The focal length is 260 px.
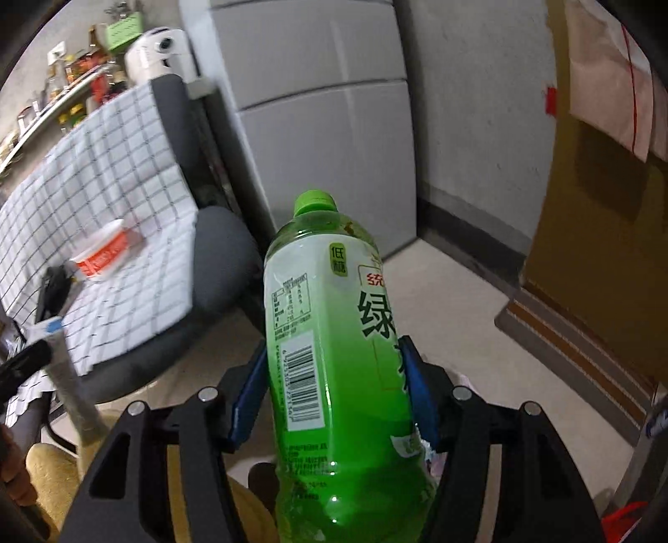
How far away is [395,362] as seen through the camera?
9.5 cm

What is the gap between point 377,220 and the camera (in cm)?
80.2

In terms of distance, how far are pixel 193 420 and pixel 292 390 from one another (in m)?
0.039

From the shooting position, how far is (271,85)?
416 mm

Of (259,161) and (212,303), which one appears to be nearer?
(212,303)

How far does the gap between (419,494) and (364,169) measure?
720 millimetres

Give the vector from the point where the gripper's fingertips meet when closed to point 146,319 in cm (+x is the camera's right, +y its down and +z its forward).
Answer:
(-21.3, 0.6, 10.5)

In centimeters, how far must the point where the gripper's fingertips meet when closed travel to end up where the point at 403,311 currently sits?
67.0

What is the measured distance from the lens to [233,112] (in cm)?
43.9

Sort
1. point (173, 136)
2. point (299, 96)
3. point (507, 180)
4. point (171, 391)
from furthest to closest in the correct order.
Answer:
1. point (171, 391)
2. point (507, 180)
3. point (299, 96)
4. point (173, 136)

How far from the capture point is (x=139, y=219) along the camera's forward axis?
433 millimetres

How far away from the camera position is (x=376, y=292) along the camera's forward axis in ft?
0.358

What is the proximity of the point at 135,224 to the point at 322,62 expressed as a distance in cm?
55.8

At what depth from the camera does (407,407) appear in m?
0.087

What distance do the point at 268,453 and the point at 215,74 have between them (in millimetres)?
950

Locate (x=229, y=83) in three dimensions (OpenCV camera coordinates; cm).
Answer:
(-20.7, -39.9, 37.1)

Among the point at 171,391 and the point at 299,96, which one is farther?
the point at 171,391

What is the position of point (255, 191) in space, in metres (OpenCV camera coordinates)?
(-0.192, -0.222, 0.589)

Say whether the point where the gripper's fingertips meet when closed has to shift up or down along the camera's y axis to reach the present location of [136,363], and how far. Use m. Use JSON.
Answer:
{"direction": "down", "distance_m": 0.051}

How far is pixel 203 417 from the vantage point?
0.063 meters

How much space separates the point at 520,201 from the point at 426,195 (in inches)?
15.54

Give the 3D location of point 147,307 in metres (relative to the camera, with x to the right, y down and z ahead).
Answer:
(-0.223, 0.030, 0.250)

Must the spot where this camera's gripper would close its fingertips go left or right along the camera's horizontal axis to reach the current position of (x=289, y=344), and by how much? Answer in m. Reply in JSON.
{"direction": "left", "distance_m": 0.018}

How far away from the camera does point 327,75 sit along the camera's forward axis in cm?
46.0

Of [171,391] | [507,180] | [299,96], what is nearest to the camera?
[299,96]

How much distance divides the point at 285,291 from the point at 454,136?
2.665 feet

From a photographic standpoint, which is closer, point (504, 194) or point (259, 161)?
point (259, 161)
